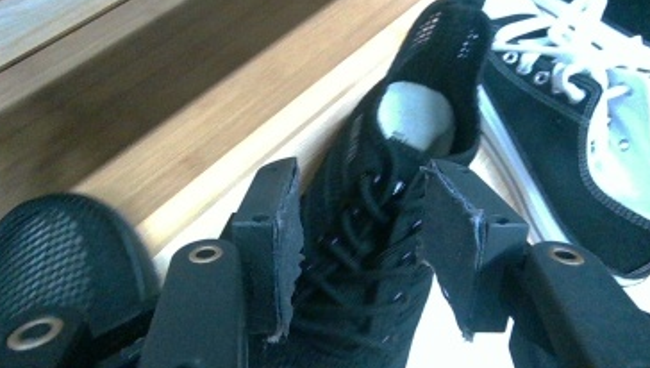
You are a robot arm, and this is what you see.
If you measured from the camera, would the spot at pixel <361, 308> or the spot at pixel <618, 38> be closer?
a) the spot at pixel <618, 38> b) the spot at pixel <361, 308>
b
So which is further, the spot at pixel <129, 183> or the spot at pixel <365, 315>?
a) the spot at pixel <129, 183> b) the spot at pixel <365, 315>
a
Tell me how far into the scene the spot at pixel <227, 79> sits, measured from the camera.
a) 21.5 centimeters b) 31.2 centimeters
b
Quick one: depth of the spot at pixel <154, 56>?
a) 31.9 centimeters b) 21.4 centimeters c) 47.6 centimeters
a
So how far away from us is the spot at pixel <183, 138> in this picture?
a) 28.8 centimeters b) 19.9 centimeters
a
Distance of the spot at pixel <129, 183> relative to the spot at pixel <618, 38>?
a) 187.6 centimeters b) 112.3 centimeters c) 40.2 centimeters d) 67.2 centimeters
c
